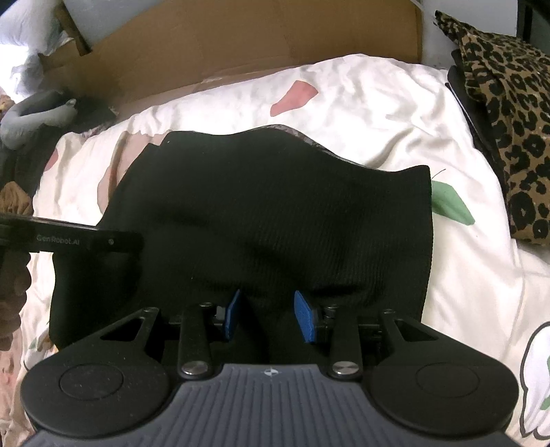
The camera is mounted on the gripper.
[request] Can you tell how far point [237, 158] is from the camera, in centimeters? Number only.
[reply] 18.6
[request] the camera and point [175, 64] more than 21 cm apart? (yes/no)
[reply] yes
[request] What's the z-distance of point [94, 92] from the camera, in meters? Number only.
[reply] 0.546
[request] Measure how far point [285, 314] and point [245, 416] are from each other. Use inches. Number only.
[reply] 3.7
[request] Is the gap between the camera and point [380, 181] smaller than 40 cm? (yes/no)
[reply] yes
